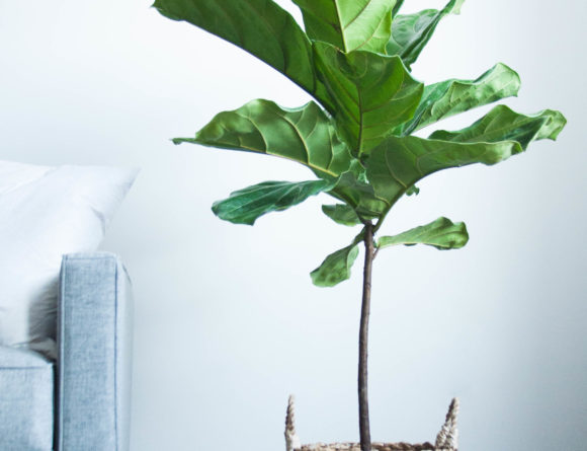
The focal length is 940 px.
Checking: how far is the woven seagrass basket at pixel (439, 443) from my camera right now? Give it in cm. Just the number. 196.4
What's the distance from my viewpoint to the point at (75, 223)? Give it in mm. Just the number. 2398
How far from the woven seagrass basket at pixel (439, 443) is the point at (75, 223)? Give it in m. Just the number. 1.072
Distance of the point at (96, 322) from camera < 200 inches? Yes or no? yes
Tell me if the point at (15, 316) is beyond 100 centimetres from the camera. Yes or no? yes
